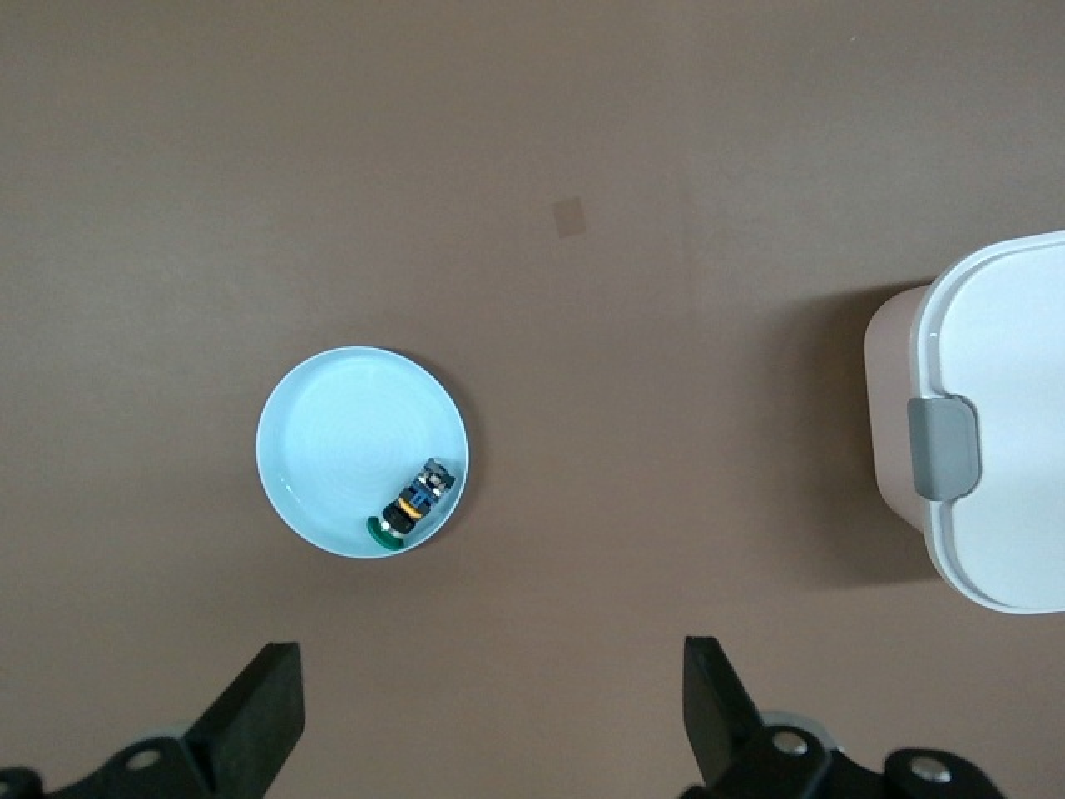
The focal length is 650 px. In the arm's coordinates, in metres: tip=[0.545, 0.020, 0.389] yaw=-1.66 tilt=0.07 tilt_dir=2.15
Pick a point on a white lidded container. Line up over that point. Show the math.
White lidded container: at (1014, 498)
Spot straight below the gripper: (552, 417)
Gap right in the picture: about 0.289 m
Gap up in the picture: about -0.029 m
Picture right, in the arm's axes = (cos(yaw), sin(yaw)) = (cos(-1.66), sin(-1.66)) = (-0.089, -0.996)
Picture up, in the arm's axes = (-sin(yaw), cos(yaw)) = (0.996, -0.089)
Move = gap right * picture right + gap up * picture up = 0.289 * (-0.089, -0.996) + (-0.029) * (0.996, -0.089) = (-0.055, -0.285) m
New position = tip + move = (0.545, 0.020) + (-0.055, -0.285) = (0.490, -0.265) m
Length of the move = sqrt((-0.055)^2 + (-0.285)^2) = 0.290 m
Lined up to begin with (within 0.02 m)? 0.290 >= 0.02, so no
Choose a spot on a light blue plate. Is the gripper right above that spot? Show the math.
Light blue plate: at (333, 443)
Spot straight below the gripper: (552, 417)
Gap right in the picture: about -0.193 m
Gap up in the picture: about -0.020 m
Picture right, in the arm's axes = (cos(yaw), sin(yaw)) = (cos(-1.66), sin(-1.66)) = (-0.089, -0.996)
Picture up, in the arm's axes = (-sin(yaw), cos(yaw)) = (0.996, -0.089)
Move = gap right * picture right + gap up * picture up = -0.193 * (-0.089, -0.996) + (-0.020) * (0.996, -0.089) = (-0.003, 0.194) m
New position = tip + move = (0.545, 0.020) + (-0.003, 0.194) = (0.542, 0.214) m
Length of the move = sqrt((-0.003)^2 + 0.194^2) = 0.194 m
Lined up (within 0.02 m)? 0.194 >= 0.02, so no
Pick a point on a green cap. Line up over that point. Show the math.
Green cap: at (385, 535)
Spot straight below the gripper: (552, 417)
Gap right in the picture: about -0.142 m
Gap up in the picture: about -0.094 m
Picture right, in the arm's axes = (cos(yaw), sin(yaw)) = (cos(-1.66), sin(-1.66)) = (-0.089, -0.996)
Picture up, in the arm's axes = (-sin(yaw), cos(yaw)) = (0.996, -0.089)
Move = gap right * picture right + gap up * picture up = -0.142 * (-0.089, -0.996) + (-0.094) * (0.996, -0.089) = (-0.081, 0.150) m
New position = tip + move = (0.545, 0.020) + (-0.081, 0.150) = (0.464, 0.170) m
Length of the move = sqrt((-0.081)^2 + 0.150^2) = 0.170 m
Lined up to begin with (within 0.02 m)? 0.170 >= 0.02, so no
